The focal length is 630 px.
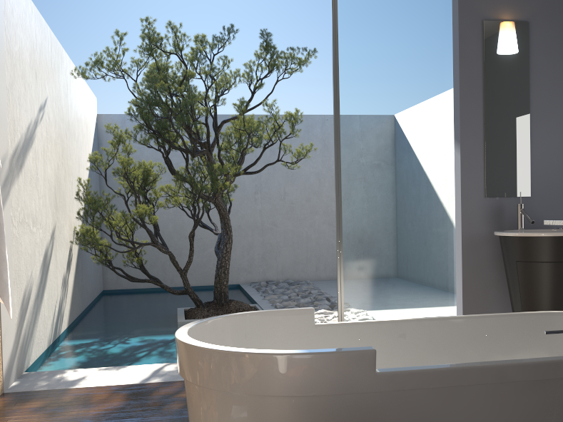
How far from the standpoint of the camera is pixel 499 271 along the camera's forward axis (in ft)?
15.0

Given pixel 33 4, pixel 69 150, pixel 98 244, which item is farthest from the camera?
pixel 69 150

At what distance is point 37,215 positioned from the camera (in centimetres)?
535

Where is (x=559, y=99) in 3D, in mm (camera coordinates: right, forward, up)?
(2047, 4674, 822)

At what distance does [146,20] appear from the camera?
21.4ft

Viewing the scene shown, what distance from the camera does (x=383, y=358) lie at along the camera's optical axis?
279 centimetres

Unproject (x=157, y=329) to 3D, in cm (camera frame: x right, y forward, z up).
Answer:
(-130, 657, -125)

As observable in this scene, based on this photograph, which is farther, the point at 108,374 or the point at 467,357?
the point at 108,374

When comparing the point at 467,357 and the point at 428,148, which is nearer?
the point at 467,357

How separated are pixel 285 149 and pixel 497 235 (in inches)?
102

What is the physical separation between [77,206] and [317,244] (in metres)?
4.25

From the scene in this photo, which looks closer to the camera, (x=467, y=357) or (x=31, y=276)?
(x=467, y=357)

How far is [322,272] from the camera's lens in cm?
1049

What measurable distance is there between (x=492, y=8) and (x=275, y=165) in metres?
6.04

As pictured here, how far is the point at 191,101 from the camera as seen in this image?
5.95 meters

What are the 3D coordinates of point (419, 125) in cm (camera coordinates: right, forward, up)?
(101, 461, 62)

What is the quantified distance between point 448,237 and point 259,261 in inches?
233

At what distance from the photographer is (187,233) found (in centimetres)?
1012

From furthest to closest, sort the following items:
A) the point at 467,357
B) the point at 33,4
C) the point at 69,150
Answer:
1. the point at 69,150
2. the point at 33,4
3. the point at 467,357

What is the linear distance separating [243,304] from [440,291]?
323 cm

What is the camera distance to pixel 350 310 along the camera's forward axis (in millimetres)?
4518

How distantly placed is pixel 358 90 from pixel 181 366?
2.91 m

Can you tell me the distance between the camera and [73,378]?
4.45 metres
